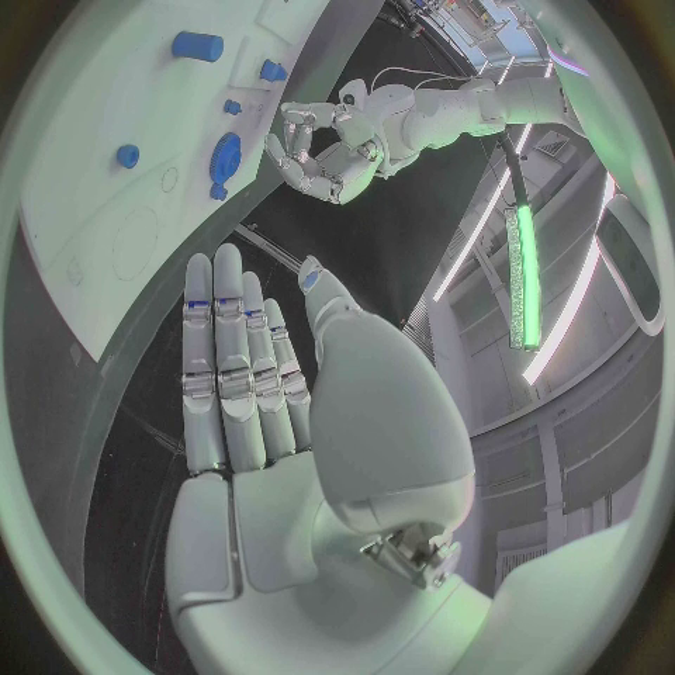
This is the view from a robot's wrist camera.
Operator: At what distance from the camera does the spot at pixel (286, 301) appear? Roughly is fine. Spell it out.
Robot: ninety-six centimetres
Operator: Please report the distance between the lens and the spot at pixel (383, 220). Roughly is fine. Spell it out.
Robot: ninety-five centimetres
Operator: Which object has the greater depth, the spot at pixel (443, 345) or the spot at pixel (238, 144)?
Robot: the spot at pixel (443, 345)
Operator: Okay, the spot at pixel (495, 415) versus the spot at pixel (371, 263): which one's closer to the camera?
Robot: the spot at pixel (371, 263)
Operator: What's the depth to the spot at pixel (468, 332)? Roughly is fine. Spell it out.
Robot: two hundred forty-three centimetres
